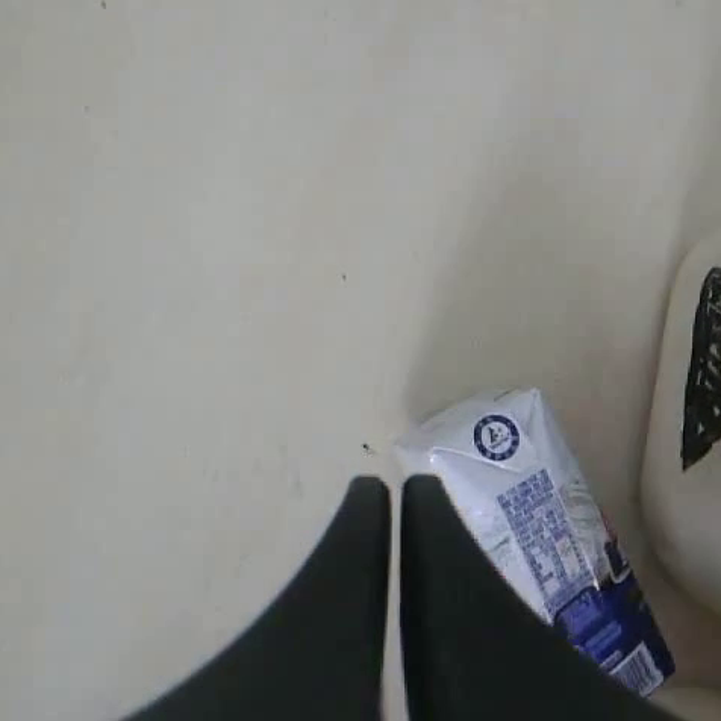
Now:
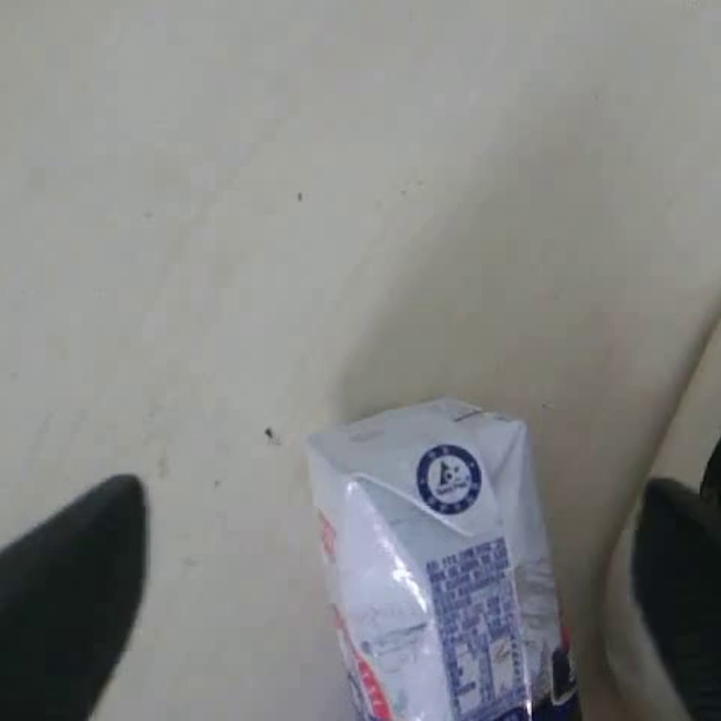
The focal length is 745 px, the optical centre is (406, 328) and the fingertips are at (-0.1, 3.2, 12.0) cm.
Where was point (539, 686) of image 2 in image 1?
[600, 569]
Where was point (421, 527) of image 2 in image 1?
[487, 473]
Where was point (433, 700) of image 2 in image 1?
[527, 589]
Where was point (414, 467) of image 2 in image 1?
[471, 435]
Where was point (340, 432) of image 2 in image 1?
[415, 430]
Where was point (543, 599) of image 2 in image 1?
[585, 507]
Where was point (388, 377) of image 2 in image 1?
[439, 385]
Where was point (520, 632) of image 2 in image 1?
[574, 532]
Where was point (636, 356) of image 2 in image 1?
[617, 326]
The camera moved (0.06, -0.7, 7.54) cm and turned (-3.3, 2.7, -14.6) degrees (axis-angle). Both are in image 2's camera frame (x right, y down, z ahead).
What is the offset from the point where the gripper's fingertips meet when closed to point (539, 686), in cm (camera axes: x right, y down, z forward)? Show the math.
Same point in image 1: (600, 569)
Lens distortion: small
Without the rotation = (600, 569) rotated by (3.3, -2.7, 14.6) degrees = (501, 556)
Parallax in y = 556 − 686 = -130 px
Pixels from centre = 556 − 328 = 228 px
Depth = (focal length × move down − pixels from centre × move ahead) ÷ parallax = (745 × (-0.7) − 228 × 7.54) ÷ (-130) = (-521.5 − 1719.12) ÷ (-130) = -2240.62 ÷ (-130) = 17.2 cm
Right of the camera = (x − centre x) × depth ÷ focal length = (539 − 406) × 17.2 ÷ 745 = 3.1 cm
Down from the camera = (y − centre y) × depth ÷ focal length = (686 − 328) × 17.2 ÷ 745 = 8.3 cm
Offset = (right, down, depth) − fingertips = (3.1, 8.3, 17.2) − (-0.1, 3.2, 12.0) = (3.2, 5.1, 5.2) cm
Would the fingertips close on that exact spot? no
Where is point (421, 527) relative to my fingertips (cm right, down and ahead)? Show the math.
Same point in image 1: (487, 473)
Lens distortion: small
Without the rotation = (487, 473) rotated by (3.3, -2.7, 14.6) degrees = (418, 440)
Parallax in y = 440 − 527 = -87 px
Pixels from centre = 440 − 328 = 112 px
Depth = (focal length × move down − pixels from centre × move ahead) ÷ parallax = (745 × (-0.7) − 112 × 7.54) ÷ (-87) = (-521.5 − 844.48) ÷ (-87) = -1365.98 ÷ (-87) = 15.7 cm
Right of the camera = (x − centre x) × depth ÷ focal length = (421 − 406) × 15.7 ÷ 745 = 0.3 cm
Down from the camera = (y − centre y) × depth ÷ focal length = (527 − 328) × 15.7 ÷ 745 = 4.2 cm
Offset = (right, down, depth) − fingertips = (0.3, 4.2, 15.7) − (-0.1, 3.2, 12.0) = (0.4, 1.0, 3.7) cm
Would the fingertips close on that exact spot? no
